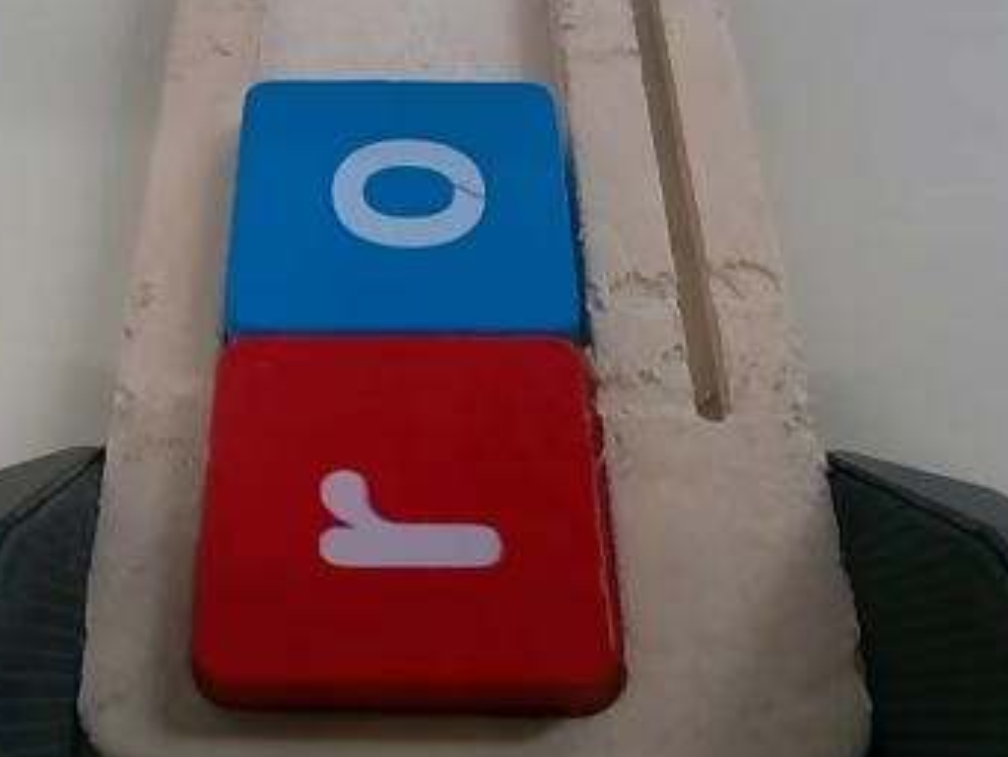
The breadth of the blue tile near 403,205 is about 3.0 cm.
For the red tile near 403,545, the width is 3.0 cm.
